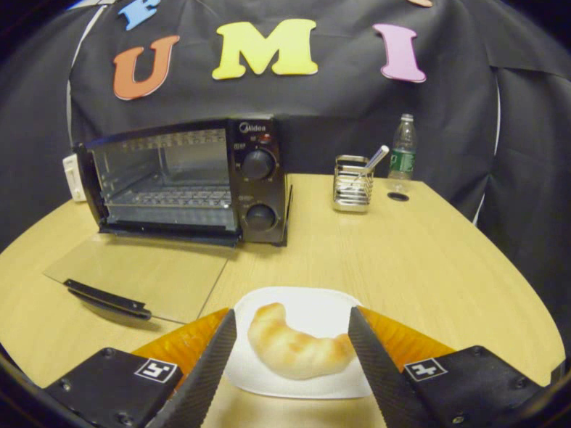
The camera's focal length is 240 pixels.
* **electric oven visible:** 1
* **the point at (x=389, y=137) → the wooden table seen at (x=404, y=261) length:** 545 mm
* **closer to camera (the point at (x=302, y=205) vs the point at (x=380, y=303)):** The point at (x=380, y=303)
